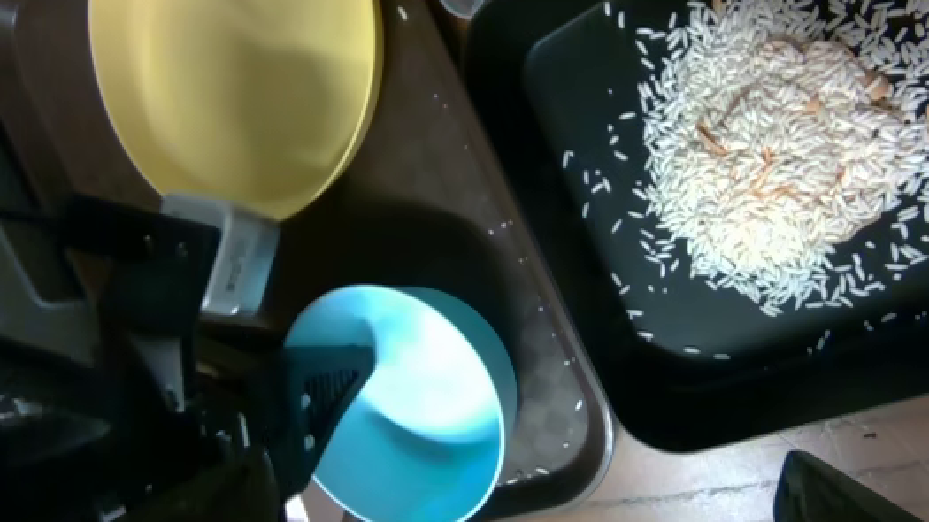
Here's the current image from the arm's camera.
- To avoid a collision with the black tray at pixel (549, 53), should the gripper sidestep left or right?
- Left
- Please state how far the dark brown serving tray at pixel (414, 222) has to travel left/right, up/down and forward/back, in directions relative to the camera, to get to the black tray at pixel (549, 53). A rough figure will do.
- Right by 6 centimetres / up by 7 centimetres / back by 4 centimetres
